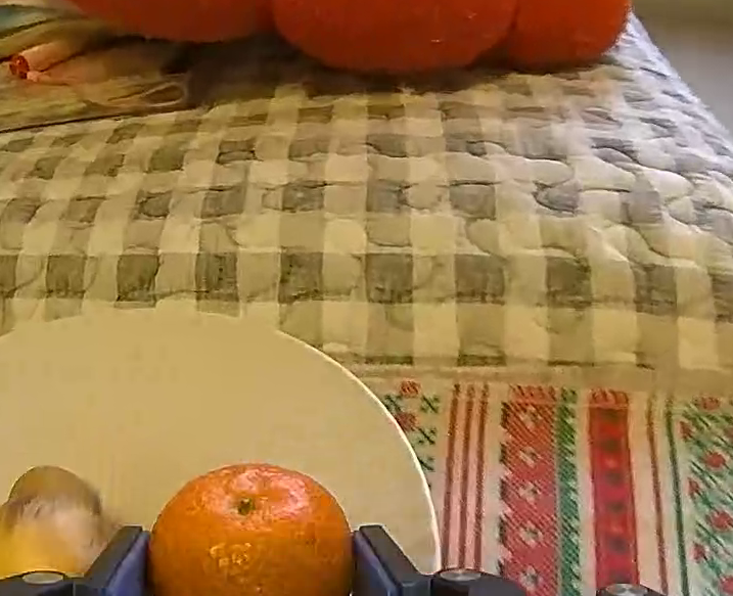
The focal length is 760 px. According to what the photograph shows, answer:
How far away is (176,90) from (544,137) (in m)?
0.193

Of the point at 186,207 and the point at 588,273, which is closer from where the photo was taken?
the point at 588,273

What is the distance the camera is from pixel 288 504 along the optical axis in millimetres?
127

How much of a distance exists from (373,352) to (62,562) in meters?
0.127

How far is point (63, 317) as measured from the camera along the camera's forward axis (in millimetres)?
274

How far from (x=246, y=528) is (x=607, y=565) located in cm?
13.9

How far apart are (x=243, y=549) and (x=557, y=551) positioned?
5.22 inches

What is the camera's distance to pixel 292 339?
242 millimetres

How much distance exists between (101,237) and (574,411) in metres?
0.188

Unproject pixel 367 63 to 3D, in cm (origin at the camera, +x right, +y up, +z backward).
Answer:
(0.3, 11.2, -35.2)

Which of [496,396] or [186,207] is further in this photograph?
[186,207]

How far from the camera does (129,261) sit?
27.8 cm

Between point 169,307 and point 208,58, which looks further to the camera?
point 208,58

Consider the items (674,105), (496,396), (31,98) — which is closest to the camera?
(496,396)

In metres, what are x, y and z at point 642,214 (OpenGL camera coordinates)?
(0.103, 0.032, -0.269)

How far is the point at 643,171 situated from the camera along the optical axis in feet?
0.940

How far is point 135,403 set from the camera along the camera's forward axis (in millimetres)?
244

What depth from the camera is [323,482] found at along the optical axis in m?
0.207

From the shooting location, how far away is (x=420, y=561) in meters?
0.172

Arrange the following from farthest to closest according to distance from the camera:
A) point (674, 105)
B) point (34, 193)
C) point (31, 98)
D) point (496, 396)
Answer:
point (31, 98)
point (674, 105)
point (34, 193)
point (496, 396)

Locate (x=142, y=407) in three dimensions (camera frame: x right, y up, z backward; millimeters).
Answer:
(-74, -36, -243)

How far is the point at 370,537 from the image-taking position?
127mm

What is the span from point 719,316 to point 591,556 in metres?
0.097
